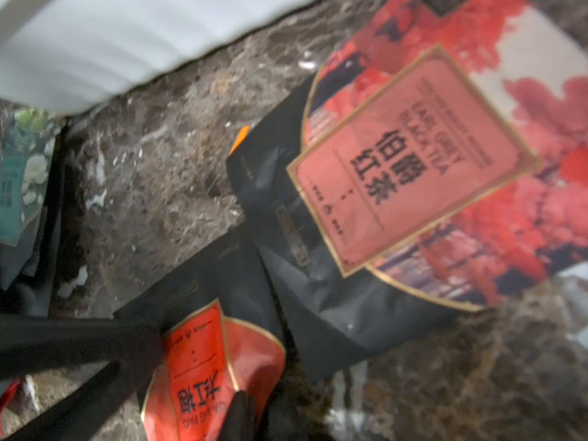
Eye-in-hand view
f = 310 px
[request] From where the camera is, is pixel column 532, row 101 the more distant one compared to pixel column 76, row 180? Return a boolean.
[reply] false
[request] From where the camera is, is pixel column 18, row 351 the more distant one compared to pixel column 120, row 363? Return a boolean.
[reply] false
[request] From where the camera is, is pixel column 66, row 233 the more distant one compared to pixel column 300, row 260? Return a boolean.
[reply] true
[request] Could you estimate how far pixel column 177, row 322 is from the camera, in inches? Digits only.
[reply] 5
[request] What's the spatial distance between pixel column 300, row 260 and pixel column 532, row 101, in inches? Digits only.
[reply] 3
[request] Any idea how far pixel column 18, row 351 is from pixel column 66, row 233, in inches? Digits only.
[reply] 4
